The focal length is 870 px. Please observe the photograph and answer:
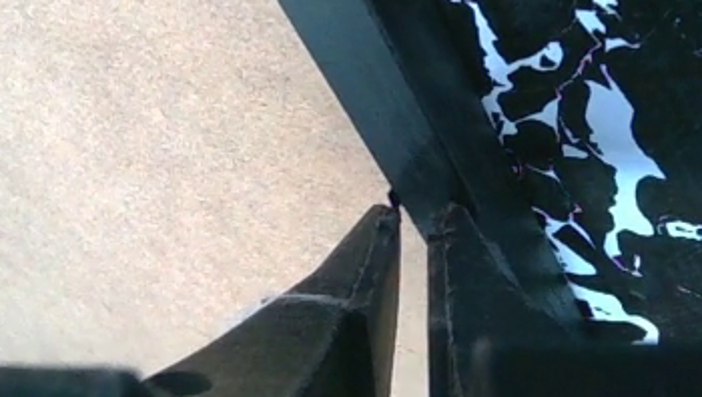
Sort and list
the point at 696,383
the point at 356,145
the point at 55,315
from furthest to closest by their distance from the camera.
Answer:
the point at 55,315
the point at 356,145
the point at 696,383

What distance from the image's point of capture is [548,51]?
132mm

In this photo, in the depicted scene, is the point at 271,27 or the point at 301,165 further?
the point at 301,165

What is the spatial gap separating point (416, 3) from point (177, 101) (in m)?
0.06

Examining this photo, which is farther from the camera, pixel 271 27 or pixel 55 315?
pixel 55 315

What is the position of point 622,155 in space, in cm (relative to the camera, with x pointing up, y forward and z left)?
(0.7, 14.4, -4.6)

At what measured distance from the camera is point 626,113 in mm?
136

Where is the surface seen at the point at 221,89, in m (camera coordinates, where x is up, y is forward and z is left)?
(0.020, 0.158, 0.023)

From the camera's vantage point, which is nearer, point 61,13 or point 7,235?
point 61,13

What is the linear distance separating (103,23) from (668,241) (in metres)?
0.11

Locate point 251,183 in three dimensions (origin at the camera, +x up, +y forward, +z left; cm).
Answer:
(0.3, 17.9, 1.9)

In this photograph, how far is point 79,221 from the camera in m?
0.22

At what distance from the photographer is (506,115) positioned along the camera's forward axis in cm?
14.7

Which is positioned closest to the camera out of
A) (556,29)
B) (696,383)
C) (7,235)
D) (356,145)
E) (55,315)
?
(696,383)

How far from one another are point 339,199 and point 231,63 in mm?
36

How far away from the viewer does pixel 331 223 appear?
0.18 m

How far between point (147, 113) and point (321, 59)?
0.05 meters

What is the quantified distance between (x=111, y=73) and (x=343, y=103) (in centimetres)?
5.0

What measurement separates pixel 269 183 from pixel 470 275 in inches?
3.03

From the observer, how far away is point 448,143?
0.466 feet

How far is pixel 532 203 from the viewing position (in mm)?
163

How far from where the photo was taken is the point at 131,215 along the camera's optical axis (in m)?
0.21

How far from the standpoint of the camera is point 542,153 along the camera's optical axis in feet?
0.50
